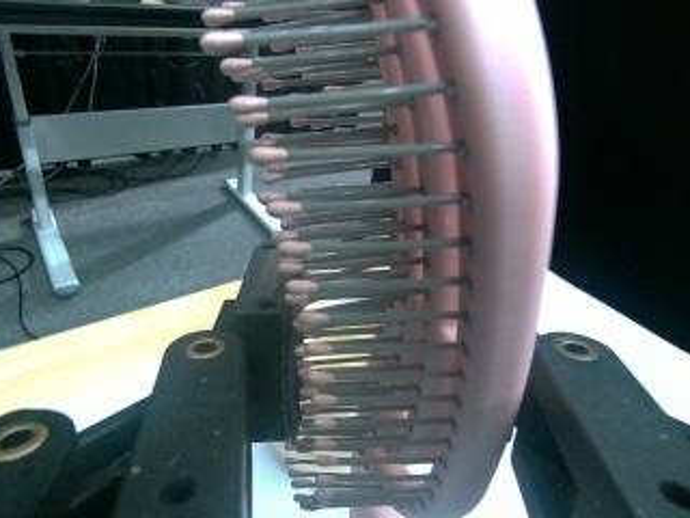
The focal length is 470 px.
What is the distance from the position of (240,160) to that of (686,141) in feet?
4.634

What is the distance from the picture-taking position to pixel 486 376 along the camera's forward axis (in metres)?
0.068

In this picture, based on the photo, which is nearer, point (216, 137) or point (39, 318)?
point (39, 318)

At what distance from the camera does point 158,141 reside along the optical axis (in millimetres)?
1611

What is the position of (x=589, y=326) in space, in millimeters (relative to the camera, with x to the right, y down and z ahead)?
(275, 76, 541)

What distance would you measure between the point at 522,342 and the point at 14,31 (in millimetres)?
1079

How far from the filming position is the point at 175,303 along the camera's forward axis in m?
0.489

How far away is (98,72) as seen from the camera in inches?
63.21

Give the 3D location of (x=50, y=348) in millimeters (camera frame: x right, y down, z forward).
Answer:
(-269, 82, 411)

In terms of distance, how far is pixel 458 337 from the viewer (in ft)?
0.224

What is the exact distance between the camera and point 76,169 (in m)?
1.914

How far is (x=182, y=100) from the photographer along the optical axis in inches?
71.35

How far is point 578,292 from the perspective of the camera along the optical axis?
59.6cm

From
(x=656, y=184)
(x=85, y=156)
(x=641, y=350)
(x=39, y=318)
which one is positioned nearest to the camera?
(x=641, y=350)

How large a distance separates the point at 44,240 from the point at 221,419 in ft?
5.494

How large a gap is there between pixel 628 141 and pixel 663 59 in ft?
0.545

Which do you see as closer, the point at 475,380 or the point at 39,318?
the point at 475,380
